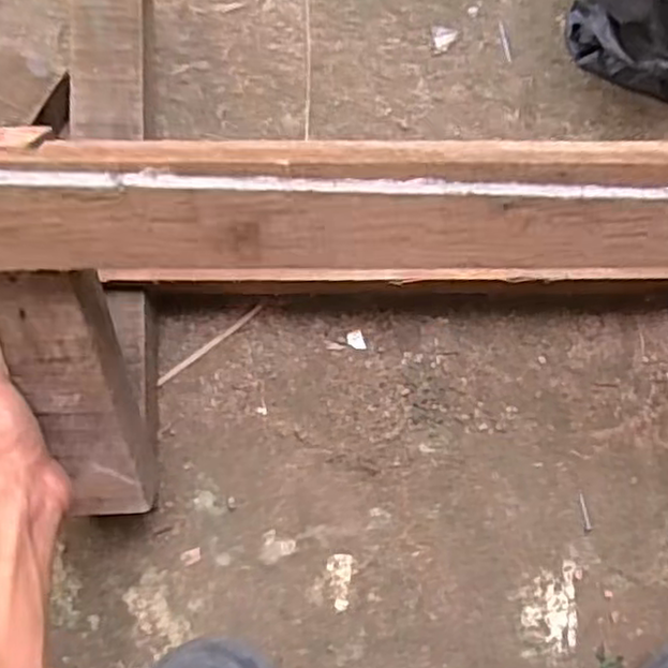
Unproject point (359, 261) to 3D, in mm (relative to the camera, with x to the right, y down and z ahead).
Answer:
(17, -35, 395)

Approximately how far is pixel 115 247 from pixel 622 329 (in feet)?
1.38

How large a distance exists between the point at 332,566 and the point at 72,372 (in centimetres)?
25.4

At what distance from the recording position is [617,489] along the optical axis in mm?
569

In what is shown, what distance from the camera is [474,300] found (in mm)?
628

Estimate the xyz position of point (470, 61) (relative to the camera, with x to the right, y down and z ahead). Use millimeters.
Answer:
(128, -238, 678)

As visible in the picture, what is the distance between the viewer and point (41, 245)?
40.4 cm

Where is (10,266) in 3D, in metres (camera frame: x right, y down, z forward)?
(-0.166, -0.030, 0.412)

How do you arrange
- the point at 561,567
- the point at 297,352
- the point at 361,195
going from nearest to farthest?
the point at 361,195 < the point at 561,567 < the point at 297,352

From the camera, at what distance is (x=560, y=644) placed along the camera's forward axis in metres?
0.54

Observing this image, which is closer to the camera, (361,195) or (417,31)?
(361,195)

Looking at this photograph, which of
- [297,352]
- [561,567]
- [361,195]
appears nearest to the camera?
[361,195]

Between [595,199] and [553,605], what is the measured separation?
1.142 ft

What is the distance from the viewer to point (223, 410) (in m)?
0.62

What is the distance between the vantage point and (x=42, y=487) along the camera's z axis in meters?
0.43

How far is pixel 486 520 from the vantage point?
0.57 m

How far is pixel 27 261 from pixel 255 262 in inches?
4.67

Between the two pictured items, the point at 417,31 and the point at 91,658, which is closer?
the point at 91,658

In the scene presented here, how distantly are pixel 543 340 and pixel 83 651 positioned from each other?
45.9 centimetres

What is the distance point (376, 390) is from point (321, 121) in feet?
0.80

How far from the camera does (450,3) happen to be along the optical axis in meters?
0.69

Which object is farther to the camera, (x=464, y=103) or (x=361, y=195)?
(x=464, y=103)

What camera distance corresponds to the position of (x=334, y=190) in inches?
14.83
